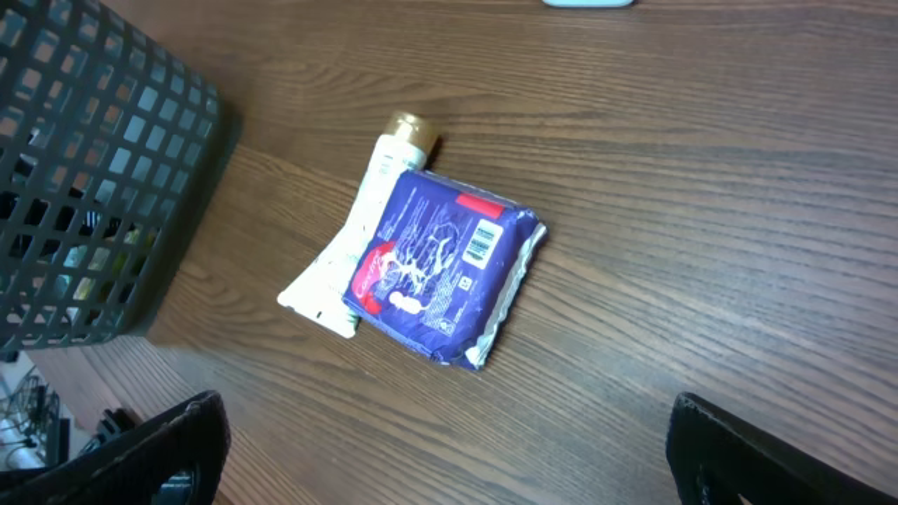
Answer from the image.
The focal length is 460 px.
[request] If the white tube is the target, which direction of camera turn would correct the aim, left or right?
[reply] Left
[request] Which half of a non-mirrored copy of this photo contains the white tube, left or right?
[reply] Left
